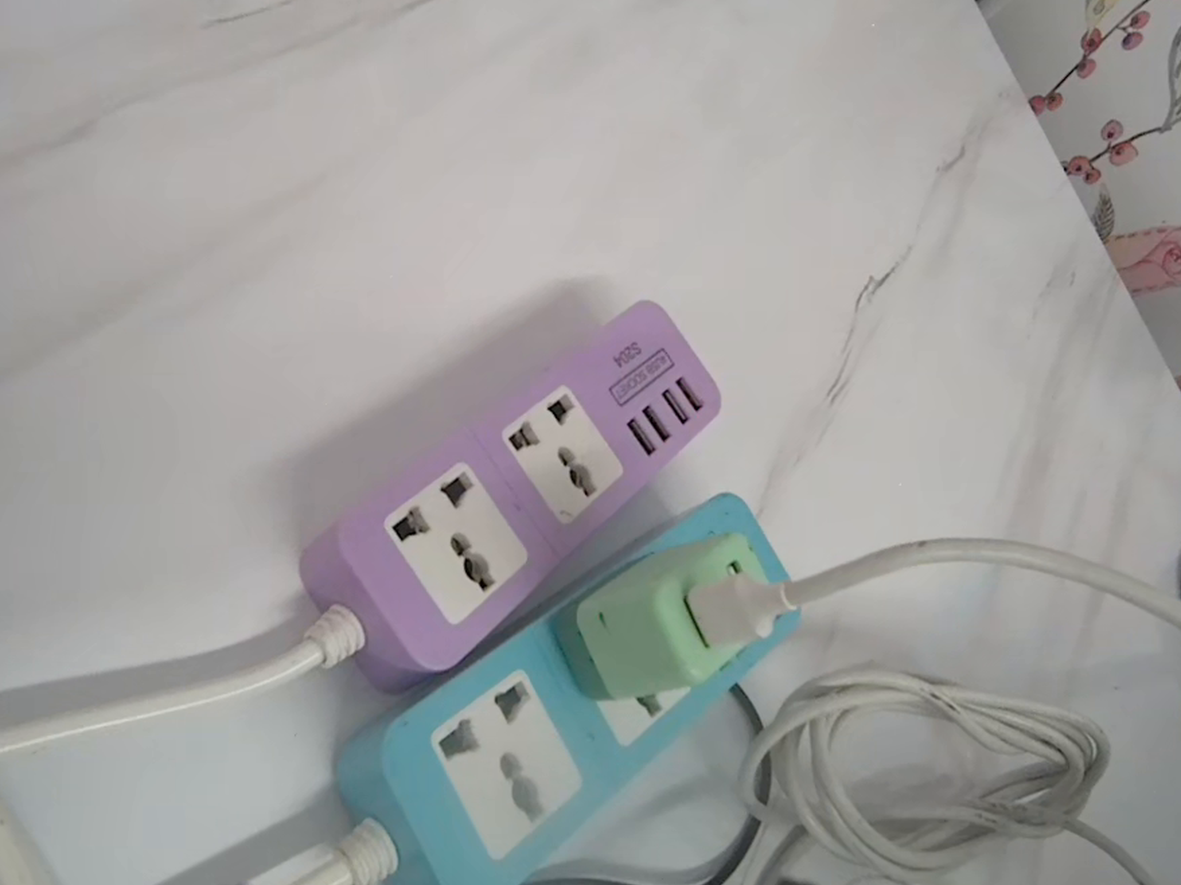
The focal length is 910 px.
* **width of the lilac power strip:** 1.8 in.
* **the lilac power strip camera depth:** 10.2 in.
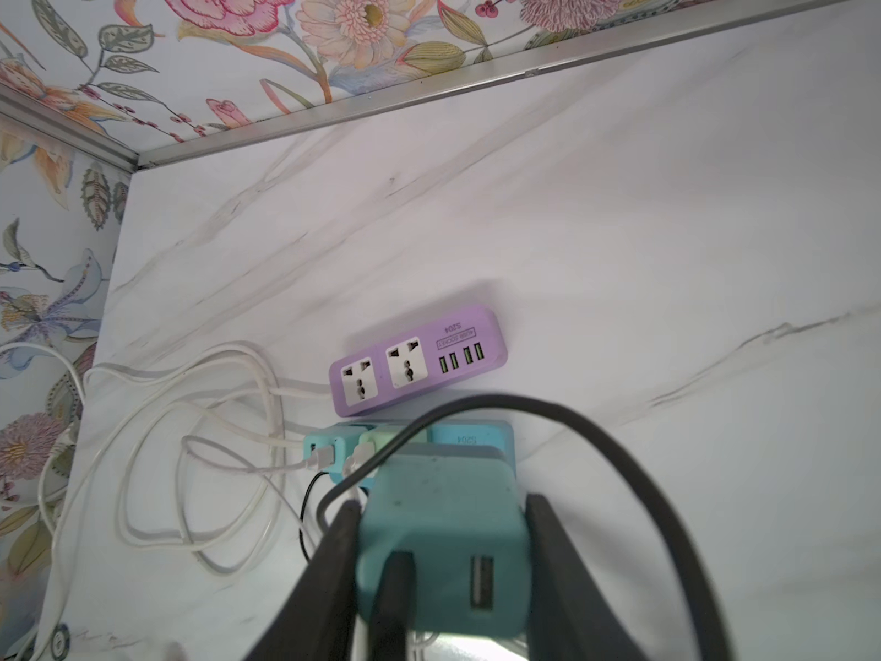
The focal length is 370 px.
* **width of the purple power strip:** 2.0 in.
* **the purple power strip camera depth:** 11.7 in.
